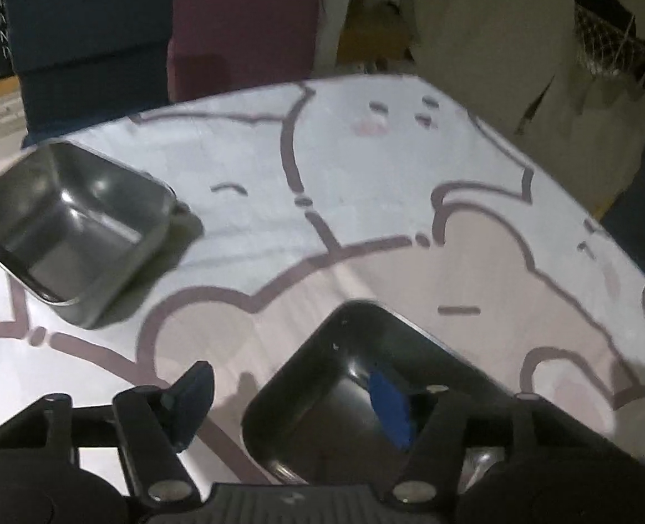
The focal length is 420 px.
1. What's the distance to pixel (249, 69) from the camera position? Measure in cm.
175.0 cm.
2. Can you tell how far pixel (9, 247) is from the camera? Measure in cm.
23.3 cm.
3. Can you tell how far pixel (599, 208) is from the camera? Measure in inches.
75.6 in.
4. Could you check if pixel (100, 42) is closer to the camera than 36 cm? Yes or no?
No.
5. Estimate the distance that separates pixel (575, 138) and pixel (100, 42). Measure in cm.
230.6 cm.
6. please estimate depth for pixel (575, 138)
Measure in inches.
77.7 in.
